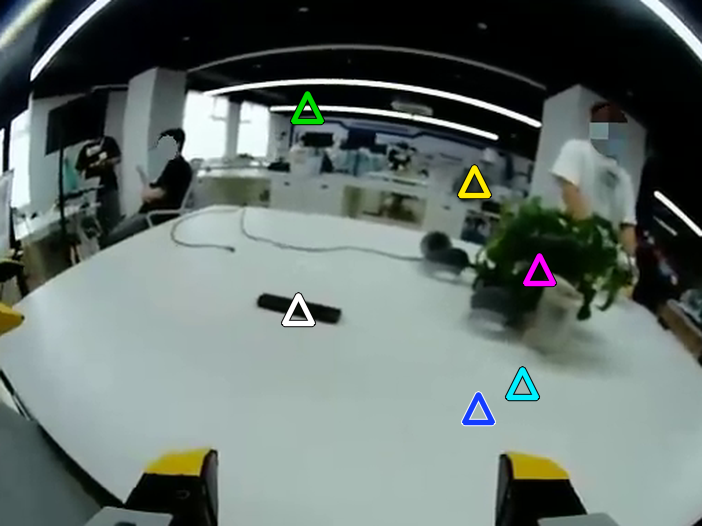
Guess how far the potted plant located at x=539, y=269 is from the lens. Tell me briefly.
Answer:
I'd estimate 47.9 centimetres.
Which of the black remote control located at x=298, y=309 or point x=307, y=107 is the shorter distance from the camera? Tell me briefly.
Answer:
It's the black remote control located at x=298, y=309.
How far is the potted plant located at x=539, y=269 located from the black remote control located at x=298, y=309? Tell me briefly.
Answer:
Roughly 45.8 centimetres in a straight line.
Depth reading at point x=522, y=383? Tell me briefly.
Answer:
Close to 36.3 centimetres.
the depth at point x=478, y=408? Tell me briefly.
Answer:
About 31.4 centimetres from the camera.
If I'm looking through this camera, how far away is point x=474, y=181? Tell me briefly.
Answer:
I'd say 303.5 centimetres.
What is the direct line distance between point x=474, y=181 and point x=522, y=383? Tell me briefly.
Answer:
The distance is about 311.7 centimetres.
